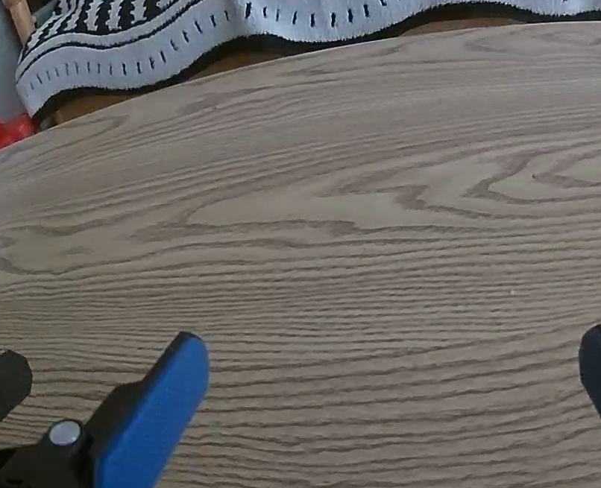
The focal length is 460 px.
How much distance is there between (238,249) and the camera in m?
0.235

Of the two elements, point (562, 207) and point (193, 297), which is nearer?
point (562, 207)

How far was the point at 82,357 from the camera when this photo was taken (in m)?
0.216

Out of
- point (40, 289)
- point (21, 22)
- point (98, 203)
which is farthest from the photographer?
point (21, 22)

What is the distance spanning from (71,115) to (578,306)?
1067 mm

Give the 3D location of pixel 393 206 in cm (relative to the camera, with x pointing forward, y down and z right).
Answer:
(22.5, -1.9, 4.6)

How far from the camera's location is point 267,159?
28.3 centimetres

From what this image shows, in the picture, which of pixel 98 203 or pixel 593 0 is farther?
pixel 593 0

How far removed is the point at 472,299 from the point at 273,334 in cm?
8.4

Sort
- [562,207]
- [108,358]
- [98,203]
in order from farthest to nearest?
[98,203] > [108,358] > [562,207]

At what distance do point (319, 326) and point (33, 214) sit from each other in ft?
0.922

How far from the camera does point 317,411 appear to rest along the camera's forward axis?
164 mm

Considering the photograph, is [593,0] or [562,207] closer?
[562,207]

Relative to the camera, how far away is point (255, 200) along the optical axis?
259 mm

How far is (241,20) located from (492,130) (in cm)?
64.1

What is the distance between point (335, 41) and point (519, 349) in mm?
734

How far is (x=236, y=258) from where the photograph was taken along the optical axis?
23.2 cm

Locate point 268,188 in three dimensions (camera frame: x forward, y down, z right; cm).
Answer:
(26.3, -3.2, -1.9)

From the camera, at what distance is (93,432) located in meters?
0.079

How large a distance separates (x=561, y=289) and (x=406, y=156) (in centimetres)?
11.8

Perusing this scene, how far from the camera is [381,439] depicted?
149 millimetres

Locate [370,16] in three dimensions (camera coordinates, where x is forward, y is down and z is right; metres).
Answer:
(0.724, -0.398, 0.111)

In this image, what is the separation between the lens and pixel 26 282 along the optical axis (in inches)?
10.84
